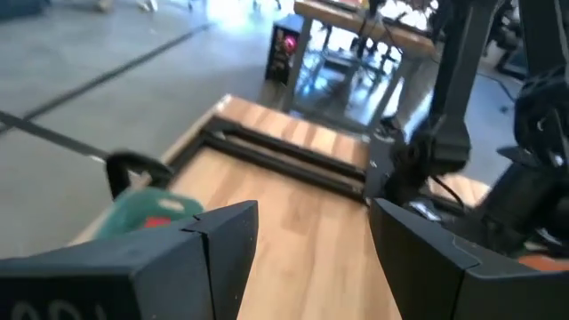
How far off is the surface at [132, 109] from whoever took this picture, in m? approximately 1.892 m
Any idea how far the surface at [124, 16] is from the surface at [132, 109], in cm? approximately 170.4 cm
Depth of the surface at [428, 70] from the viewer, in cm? approximately 168.8 cm
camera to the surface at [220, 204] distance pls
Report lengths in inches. approximately 17.4 in
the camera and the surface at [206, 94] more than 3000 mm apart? no
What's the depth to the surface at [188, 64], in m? approximately 2.498 m
